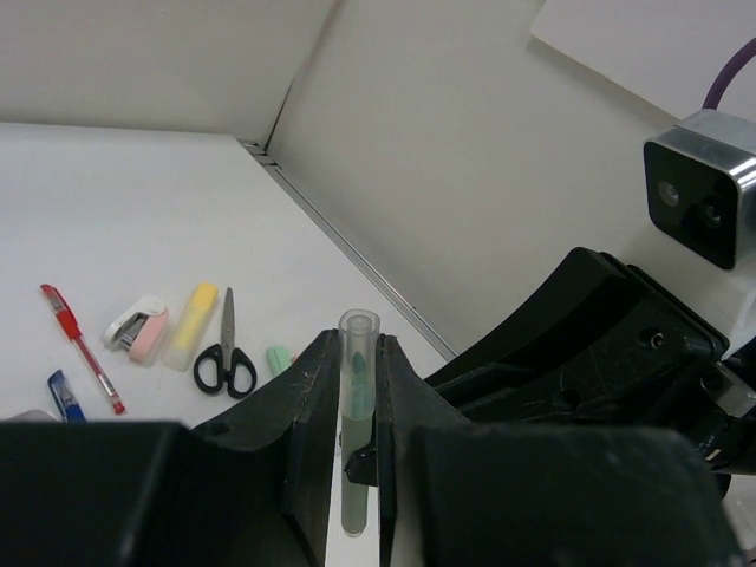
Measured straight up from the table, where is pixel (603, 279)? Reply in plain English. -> It's 0.346 m up.
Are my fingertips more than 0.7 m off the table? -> No
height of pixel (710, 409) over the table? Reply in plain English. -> Its height is 0.339 m.
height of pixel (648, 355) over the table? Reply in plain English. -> Its height is 0.343 m.
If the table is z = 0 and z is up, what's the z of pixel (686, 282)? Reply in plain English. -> It's 0.362 m up.
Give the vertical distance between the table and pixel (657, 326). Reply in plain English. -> Its height is 0.350 m.
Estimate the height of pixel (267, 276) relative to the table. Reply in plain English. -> It's 0.000 m up.
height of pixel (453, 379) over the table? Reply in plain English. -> Its height is 0.289 m.
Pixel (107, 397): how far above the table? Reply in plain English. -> It's 0.000 m up.
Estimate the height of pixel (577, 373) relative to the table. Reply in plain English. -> Its height is 0.322 m.
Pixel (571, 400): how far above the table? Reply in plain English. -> It's 0.315 m up.
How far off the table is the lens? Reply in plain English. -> The camera is at 0.388 m.
